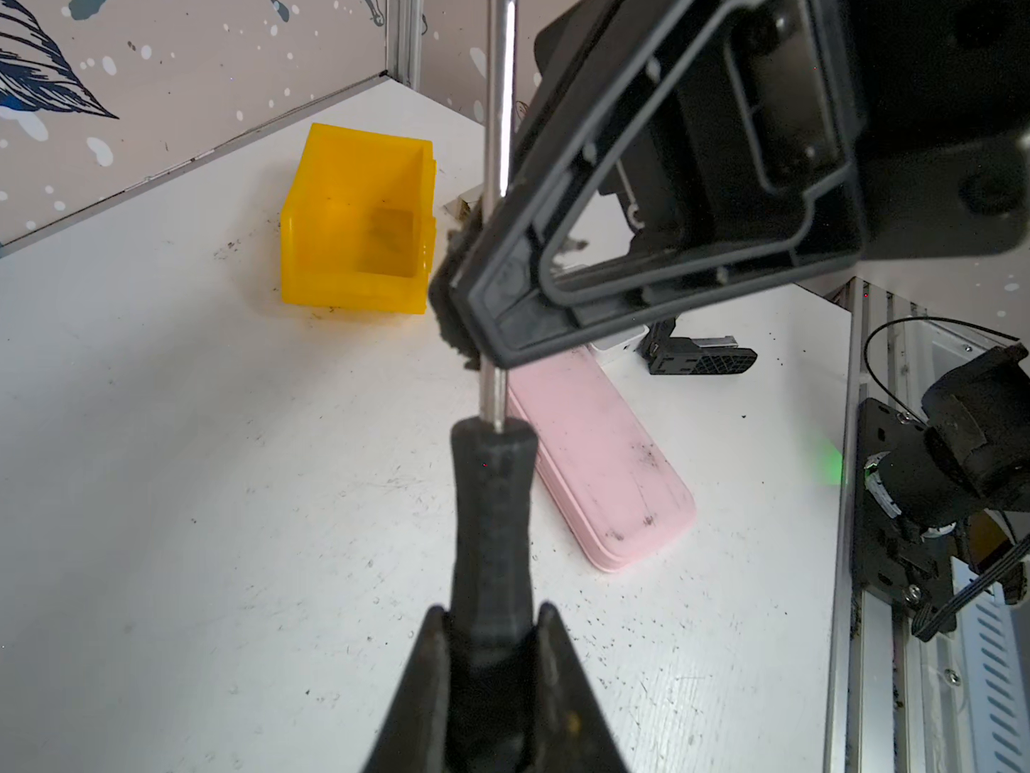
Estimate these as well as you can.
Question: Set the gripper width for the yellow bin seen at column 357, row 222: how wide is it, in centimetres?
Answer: 12.4

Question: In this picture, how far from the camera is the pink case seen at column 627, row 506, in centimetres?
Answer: 34.0

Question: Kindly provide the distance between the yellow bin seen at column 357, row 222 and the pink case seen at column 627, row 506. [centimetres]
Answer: 37.7

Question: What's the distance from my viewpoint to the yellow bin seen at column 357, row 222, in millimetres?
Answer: 514

